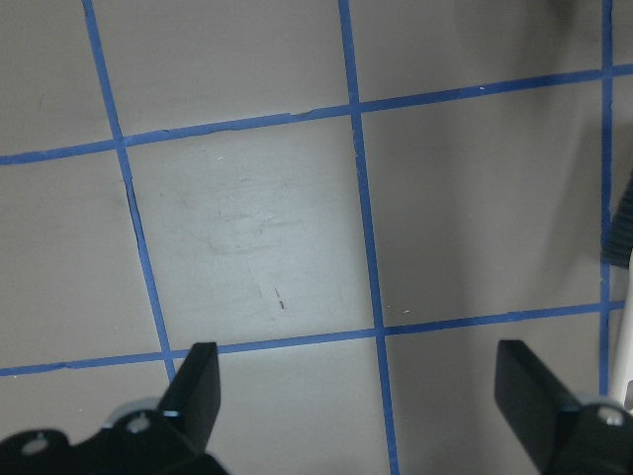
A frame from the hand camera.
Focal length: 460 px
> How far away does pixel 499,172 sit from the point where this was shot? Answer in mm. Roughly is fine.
461
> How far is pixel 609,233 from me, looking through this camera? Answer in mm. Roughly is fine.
469
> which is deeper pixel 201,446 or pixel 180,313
pixel 180,313
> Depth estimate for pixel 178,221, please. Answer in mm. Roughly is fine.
483
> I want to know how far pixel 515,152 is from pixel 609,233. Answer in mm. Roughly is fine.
129
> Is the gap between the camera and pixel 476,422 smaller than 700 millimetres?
yes
